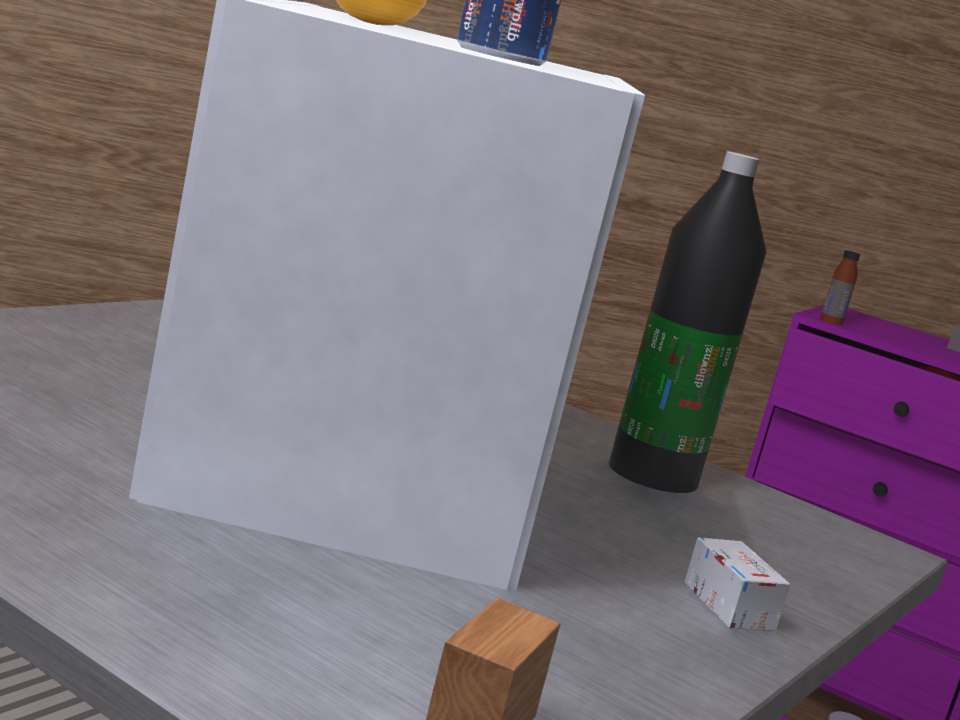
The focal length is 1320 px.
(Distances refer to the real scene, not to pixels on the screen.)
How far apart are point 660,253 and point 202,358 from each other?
9.253 feet

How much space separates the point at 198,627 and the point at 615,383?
2.981 meters

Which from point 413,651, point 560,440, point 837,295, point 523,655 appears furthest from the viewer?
point 837,295

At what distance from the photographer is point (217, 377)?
0.899 meters

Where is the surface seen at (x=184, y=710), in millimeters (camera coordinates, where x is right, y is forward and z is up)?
(-154, 687, -183)

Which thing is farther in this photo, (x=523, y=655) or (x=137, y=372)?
(x=137, y=372)

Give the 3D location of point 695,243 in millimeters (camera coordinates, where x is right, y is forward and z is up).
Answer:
(191, 1169, 103)

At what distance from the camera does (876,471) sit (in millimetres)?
2465

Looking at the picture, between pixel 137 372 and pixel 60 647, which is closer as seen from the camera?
pixel 60 647

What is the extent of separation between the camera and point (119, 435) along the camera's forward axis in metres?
1.037

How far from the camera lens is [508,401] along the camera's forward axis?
89.2cm

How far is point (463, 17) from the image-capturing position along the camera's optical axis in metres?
0.926

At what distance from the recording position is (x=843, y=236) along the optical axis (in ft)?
12.277

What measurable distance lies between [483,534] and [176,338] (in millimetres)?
250

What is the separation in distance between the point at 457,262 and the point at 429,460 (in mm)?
139

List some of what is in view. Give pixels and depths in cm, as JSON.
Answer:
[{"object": "block", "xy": [494, 666], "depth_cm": 68.5}]

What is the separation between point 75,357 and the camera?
1.196 metres

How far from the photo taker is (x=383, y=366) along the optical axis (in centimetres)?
89.1
